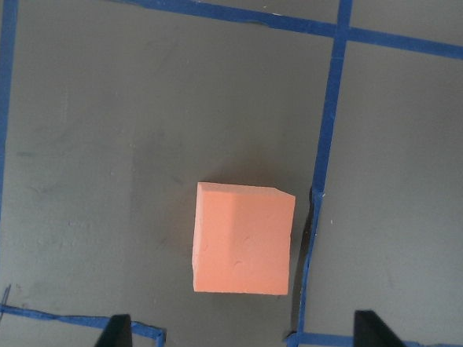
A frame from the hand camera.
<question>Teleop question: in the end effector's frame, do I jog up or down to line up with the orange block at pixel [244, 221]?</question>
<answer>up</answer>
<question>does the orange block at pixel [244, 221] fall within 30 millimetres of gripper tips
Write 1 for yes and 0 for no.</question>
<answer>0</answer>
